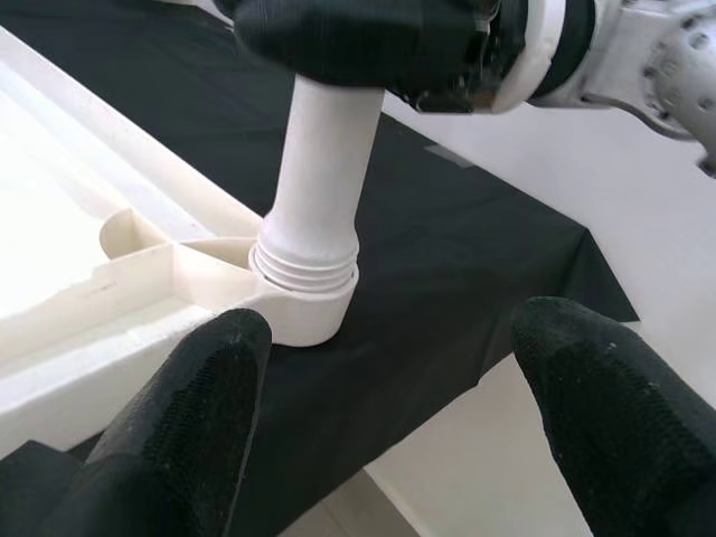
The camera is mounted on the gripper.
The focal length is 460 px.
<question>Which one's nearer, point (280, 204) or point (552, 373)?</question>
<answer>Point (552, 373)</answer>
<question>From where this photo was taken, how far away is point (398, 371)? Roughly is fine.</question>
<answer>13 inches</answer>
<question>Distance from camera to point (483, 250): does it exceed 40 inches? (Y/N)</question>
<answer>N</answer>
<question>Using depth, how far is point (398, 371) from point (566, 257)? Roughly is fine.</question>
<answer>10 inches</answer>
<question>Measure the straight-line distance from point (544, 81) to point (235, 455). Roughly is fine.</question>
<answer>8 inches</answer>
